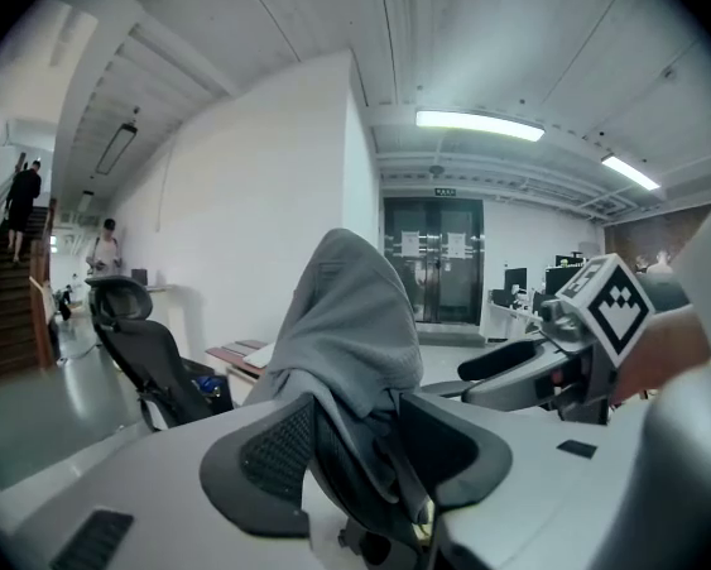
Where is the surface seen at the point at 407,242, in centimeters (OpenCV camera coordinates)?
(97.4, -82.0, 352.2)

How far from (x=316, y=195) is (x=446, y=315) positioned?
10.639 feet

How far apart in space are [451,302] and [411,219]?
1.754 meters

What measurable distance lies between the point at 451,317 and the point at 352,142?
328.9 centimetres

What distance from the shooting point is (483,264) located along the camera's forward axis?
3.148 m

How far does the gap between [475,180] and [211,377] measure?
431.9cm

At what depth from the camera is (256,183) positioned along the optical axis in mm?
1094

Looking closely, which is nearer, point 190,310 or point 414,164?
point 190,310

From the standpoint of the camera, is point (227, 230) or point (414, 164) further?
point (414, 164)

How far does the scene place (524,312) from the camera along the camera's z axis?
1909 mm

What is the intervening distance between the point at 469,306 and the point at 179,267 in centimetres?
417.9

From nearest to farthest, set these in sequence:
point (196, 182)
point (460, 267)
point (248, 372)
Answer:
point (248, 372) < point (196, 182) < point (460, 267)

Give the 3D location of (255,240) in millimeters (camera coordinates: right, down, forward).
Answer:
(-615, -281, 1101)

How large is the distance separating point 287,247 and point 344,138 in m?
0.711

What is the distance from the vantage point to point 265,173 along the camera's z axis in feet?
3.541

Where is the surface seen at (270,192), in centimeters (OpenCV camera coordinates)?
(-51.6, -57.3, 107.2)

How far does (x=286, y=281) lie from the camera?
105.8 centimetres

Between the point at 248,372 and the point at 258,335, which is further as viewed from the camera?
the point at 258,335

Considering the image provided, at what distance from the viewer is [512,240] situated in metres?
2.979

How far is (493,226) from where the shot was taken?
10.073 feet

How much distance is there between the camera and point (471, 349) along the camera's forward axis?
273.8 centimetres

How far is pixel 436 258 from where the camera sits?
11.194ft

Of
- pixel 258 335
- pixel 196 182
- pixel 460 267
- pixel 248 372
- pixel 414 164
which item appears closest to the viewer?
pixel 248 372
